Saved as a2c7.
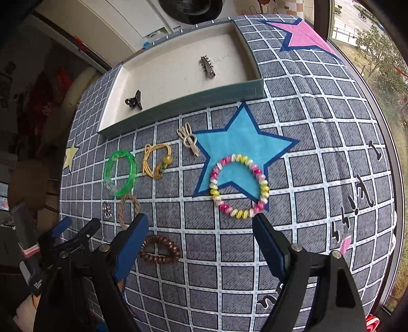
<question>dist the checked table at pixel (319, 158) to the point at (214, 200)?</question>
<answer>Estimated: 0.133 meters.</answer>
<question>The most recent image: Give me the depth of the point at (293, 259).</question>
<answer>Its depth is about 0.062 meters.</answer>
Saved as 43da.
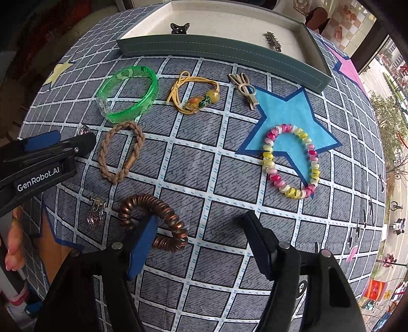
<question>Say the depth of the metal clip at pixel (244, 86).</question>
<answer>Around 0.144 meters.</answer>
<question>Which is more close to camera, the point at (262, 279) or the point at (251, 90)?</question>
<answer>The point at (262, 279).</answer>
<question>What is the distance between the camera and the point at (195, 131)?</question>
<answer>The depth is 0.137 meters.</answer>
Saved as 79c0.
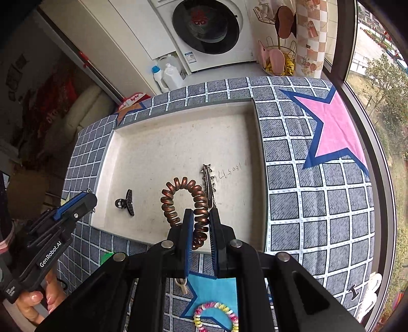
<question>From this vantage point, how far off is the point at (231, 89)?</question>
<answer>It's about 0.267 meters away.</answer>
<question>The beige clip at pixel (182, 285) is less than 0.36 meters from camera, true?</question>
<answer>yes</answer>
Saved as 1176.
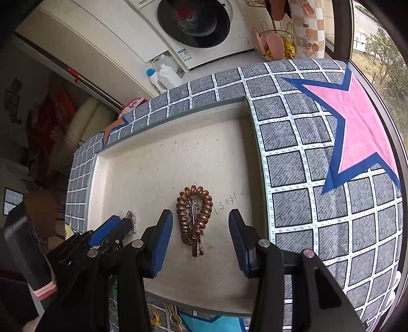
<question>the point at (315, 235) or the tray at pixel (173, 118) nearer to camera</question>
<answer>The nearer one is the point at (315, 235).</answer>
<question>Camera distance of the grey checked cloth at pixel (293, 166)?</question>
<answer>The camera is 0.137 meters from the grey checked cloth at pixel (293, 166).</answer>
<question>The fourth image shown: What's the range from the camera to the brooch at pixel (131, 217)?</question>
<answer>Roughly 0.200 meters.</answer>
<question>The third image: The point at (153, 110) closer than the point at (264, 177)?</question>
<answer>no</answer>
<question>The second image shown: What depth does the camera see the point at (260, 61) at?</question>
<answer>I'd say 0.140 meters.</answer>
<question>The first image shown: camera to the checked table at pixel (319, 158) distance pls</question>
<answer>The depth is 0.140 meters.</answer>
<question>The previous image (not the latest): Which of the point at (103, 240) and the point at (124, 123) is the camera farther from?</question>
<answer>Probably the point at (124, 123).</answer>
